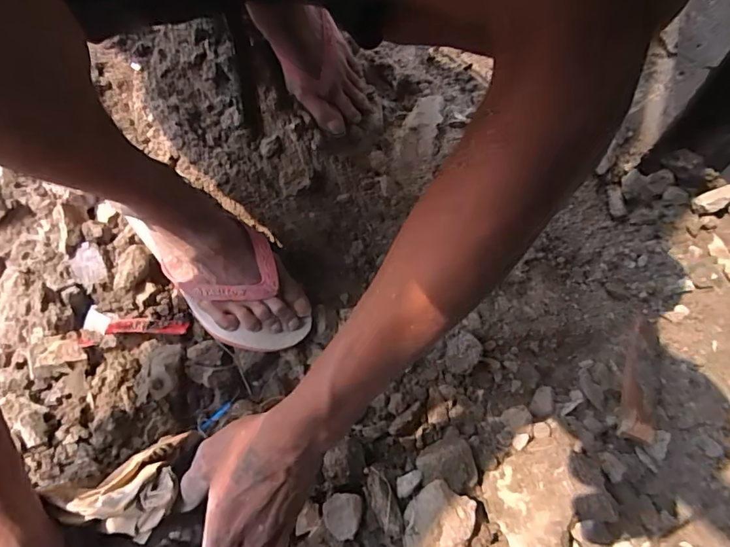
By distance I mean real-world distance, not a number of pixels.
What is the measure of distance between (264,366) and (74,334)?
0.194 metres

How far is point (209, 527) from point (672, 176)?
73.7cm

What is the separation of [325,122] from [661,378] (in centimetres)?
53.5

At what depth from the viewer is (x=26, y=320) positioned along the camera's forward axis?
0.512 metres

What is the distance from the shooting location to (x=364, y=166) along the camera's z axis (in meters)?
0.620

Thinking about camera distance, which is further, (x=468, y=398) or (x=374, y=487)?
(x=468, y=398)

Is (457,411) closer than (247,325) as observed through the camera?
No

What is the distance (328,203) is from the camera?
60.8cm

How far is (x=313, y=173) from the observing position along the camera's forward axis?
607 millimetres

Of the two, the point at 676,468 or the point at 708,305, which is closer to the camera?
the point at 676,468

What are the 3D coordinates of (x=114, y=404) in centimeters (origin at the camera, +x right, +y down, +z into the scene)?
(-24.3, 12.7, 46.6)

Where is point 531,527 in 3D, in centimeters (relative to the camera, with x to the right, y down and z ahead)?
(16.5, 25.1, 47.4)

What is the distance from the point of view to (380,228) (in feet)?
2.008

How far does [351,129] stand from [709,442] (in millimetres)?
574

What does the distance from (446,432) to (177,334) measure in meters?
0.313

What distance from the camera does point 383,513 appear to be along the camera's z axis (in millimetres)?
465

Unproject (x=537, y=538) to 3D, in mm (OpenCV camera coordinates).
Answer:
(169, 259, 469)

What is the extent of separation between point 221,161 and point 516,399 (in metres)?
0.463

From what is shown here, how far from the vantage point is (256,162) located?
604mm

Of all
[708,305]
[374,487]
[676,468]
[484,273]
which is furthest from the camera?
[708,305]

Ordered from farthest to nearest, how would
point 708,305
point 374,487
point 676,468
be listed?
point 708,305, point 676,468, point 374,487

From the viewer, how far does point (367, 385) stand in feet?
0.929

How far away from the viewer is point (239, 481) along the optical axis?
0.324 metres
